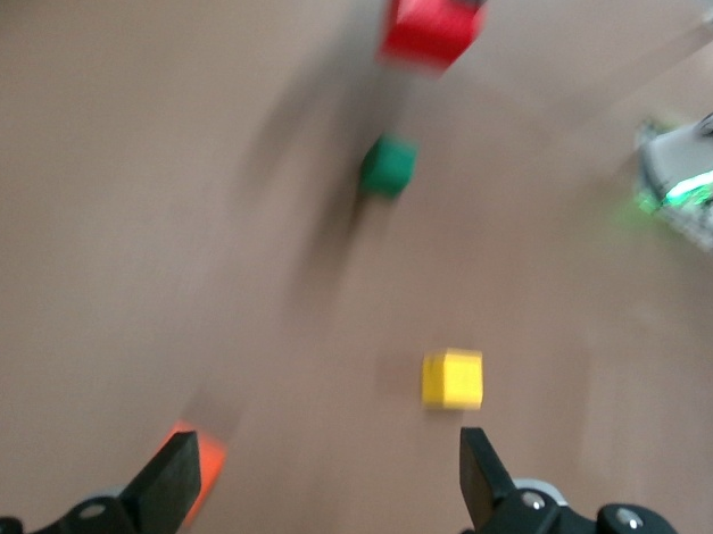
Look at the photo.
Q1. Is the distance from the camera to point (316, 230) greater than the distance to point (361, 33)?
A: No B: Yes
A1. A

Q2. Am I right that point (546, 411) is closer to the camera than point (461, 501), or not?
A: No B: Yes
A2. A

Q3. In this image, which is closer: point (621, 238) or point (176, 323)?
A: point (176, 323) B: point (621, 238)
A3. A

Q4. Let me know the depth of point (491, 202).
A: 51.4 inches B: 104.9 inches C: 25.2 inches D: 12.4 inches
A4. C

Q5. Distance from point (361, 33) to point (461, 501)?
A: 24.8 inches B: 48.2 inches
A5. A

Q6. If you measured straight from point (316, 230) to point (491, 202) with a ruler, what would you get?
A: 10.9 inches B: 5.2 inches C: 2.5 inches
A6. A

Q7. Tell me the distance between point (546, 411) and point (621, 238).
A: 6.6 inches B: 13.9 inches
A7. B

